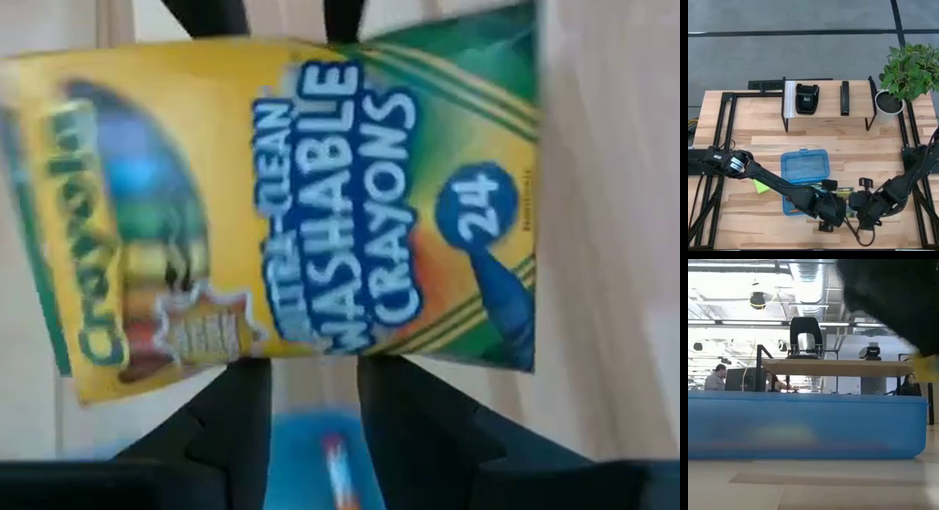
Question: What lateral offset separates the crayon box @ column 279, row 214 from the gripper's fingertips? Use a full sentence.
Answer: Taken left-right from the claw, the crayon box @ column 279, row 214 is located 0.008 m to the left.

Question: In the wrist cam view, is the crayon box @ column 279, row 214 up or down from where the gripper points, and by how much? Use a full sentence.
Answer: According to the wrist camera, the crayon box @ column 279, row 214 sits relative to the claw's center line at 0.039 m up.

